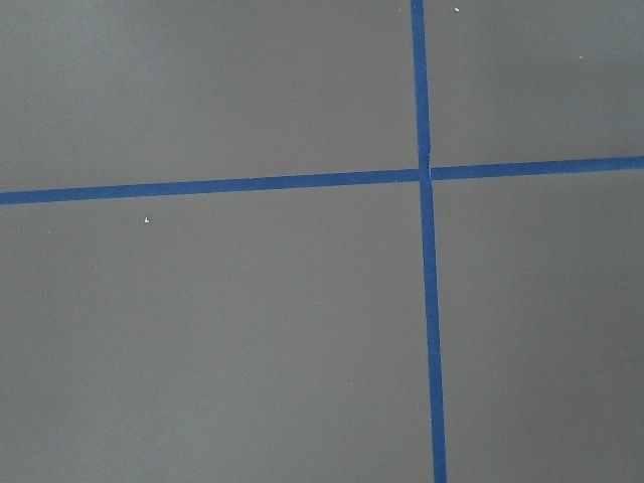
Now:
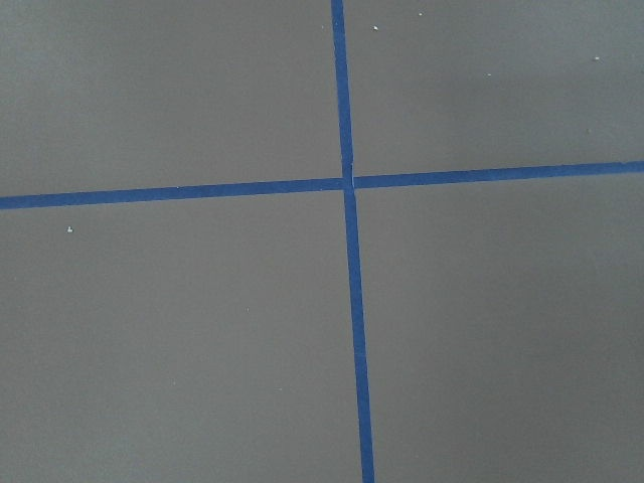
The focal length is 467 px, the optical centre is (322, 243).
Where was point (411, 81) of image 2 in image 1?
[494, 65]
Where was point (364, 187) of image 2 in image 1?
[442, 179]
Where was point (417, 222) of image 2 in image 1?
[497, 216]
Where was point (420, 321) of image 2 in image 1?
[498, 320]
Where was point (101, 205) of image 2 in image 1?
[176, 196]
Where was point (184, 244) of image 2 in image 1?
[257, 235]
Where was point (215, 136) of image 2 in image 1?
[289, 126]
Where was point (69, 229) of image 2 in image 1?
[146, 220]
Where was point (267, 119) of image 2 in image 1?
[341, 108]
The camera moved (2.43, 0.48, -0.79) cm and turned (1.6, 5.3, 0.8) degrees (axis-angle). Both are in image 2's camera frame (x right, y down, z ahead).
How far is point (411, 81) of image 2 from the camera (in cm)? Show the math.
Match in image 1: (494, 65)
Lens distortion: small
Without the rotation = (494, 65) rotated by (-1.6, -5.3, -0.8) degrees = (443, 83)
Parallax in x = 443 - 411 = 32 px
Pixels from centre = 443 - 322 = 121 px
Depth = (focal length · move right - pixels from centre · move ahead) / parallax = (467 · 2.43 - 121 · (-0.79)) / 32 = (1134.81 - (-95.59)) / 32 = 1230.4 / 32 = 38.5 cm
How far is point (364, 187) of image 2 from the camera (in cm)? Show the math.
Match in image 1: (442, 179)
Lens distortion: small
Without the rotation = (442, 179) rotated by (-1.6, -5.3, -0.8) degrees = (396, 192)
Parallax in x = 396 - 364 = 32 px
Pixels from centre = 396 - 322 = 74 px
Depth = (focal length · move right - pixels from centre · move ahead) / parallax = (467 · 2.43 - 74 · (-0.79)) / 32 = (1134.81 - (-58.46)) / 32 = 1193.27 / 32 = 37.3 cm
